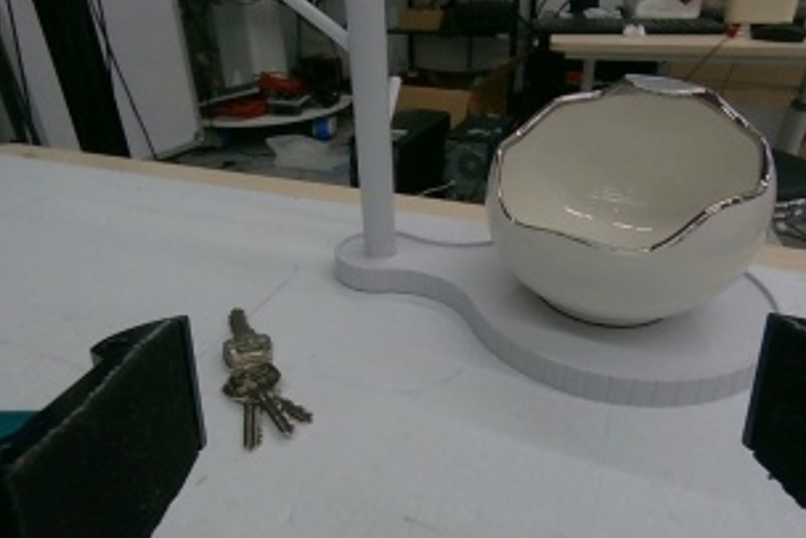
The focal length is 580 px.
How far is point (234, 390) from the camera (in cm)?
27.4
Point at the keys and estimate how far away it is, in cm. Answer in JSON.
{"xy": [253, 382], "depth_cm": 27.6}
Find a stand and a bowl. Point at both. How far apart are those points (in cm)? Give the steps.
Stand: at (645, 356), depth ≈ 27.6 cm
Bowl: at (632, 218), depth ≈ 33.6 cm
Gap across the image ≈ 7.8 cm
Depth gap = 33.6 - 27.6 = 6.0 cm
Total distance = sqrt(gap across the image^2 + depth gap^2) = sqrt(7.8^2 + 6.0^2) = 9.8 cm
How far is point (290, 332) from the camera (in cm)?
32.1
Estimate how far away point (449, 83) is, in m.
2.457
